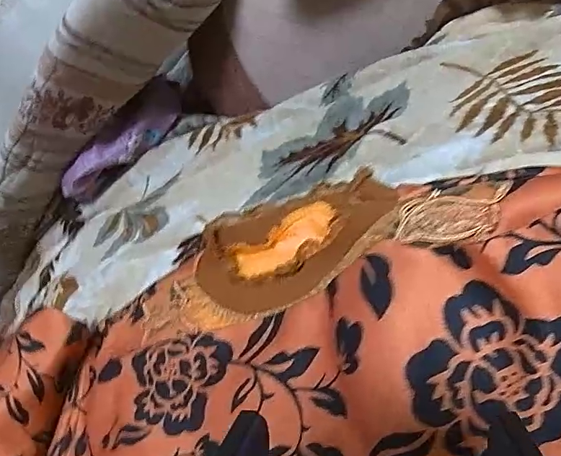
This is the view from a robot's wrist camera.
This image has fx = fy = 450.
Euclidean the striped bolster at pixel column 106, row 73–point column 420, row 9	356 mm
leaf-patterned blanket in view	Y
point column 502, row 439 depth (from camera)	85 mm
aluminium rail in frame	N
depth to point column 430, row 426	146 mm
